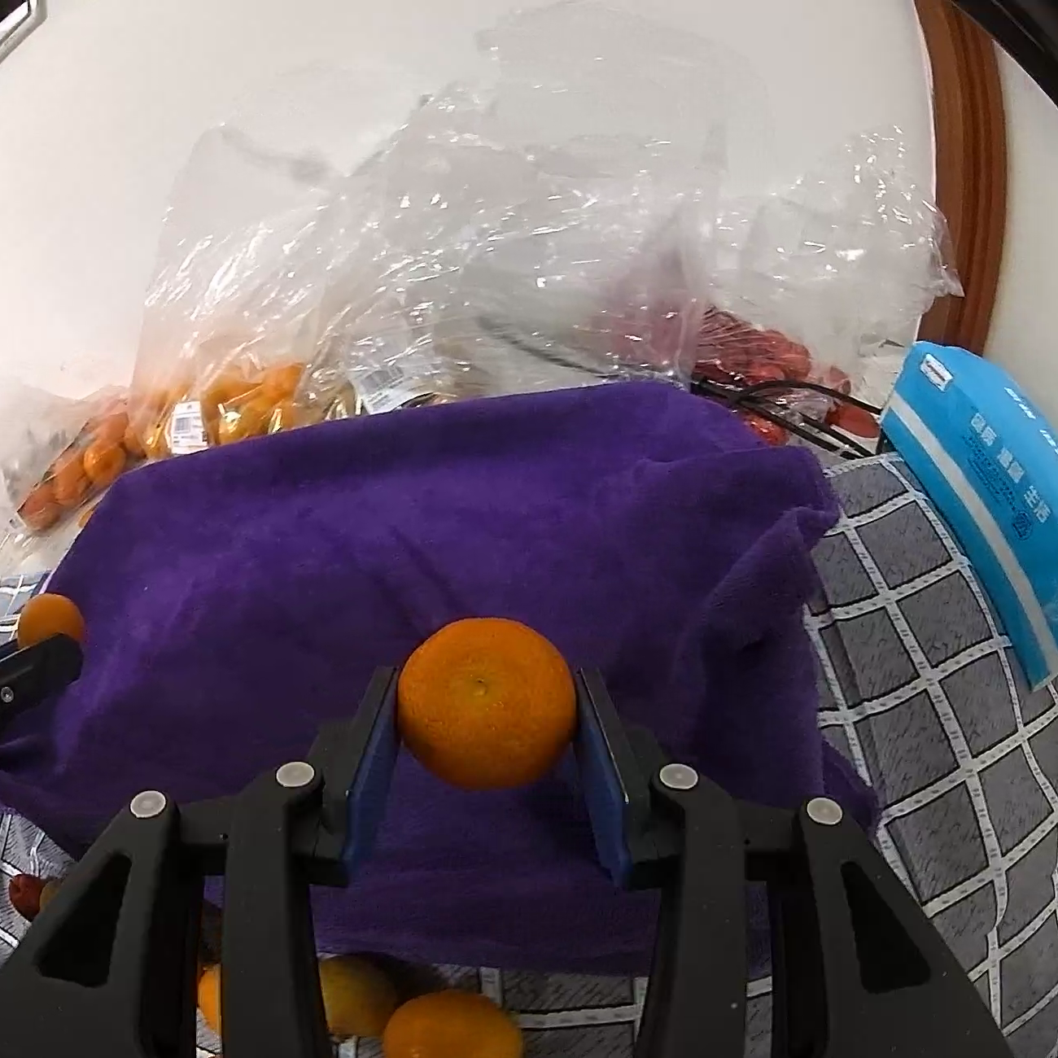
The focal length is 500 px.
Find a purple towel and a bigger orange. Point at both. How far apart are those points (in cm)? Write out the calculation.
Purple towel: pixel (243, 585), depth ≈ 21.6 cm
Bigger orange: pixel (487, 696), depth ≈ 9.7 cm
Offset across the image ≈ 11.5 cm
Depth offset = 21.6 − 9.7 = 11.9 cm
Total distance = √(offset across the image² + depth offset²) = √(11.5² + 11.9²) = 16.5 cm
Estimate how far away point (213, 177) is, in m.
0.196
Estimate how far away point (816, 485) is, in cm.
12.2
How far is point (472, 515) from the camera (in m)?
0.219
